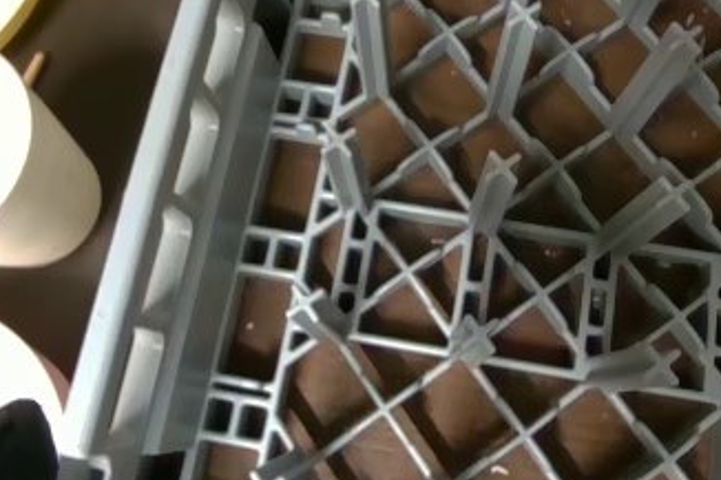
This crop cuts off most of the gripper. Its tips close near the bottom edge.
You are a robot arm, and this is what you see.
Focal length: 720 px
Is the rack at 576,202 within a radius of 10 cm around the gripper fingertips?
A: Yes
B: No
Answer:
B
